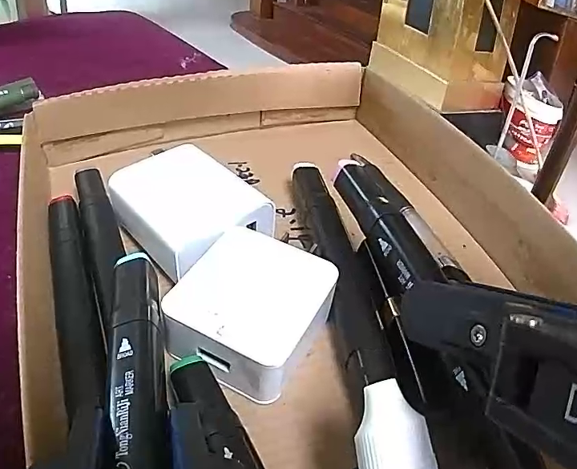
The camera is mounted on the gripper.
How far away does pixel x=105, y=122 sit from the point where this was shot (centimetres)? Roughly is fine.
25 centimetres.
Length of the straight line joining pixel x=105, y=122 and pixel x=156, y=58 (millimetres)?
172 millimetres.
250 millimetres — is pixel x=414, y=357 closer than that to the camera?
Yes.
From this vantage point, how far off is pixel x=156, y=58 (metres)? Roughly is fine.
0.39 metres.
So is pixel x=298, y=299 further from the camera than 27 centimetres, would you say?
No.
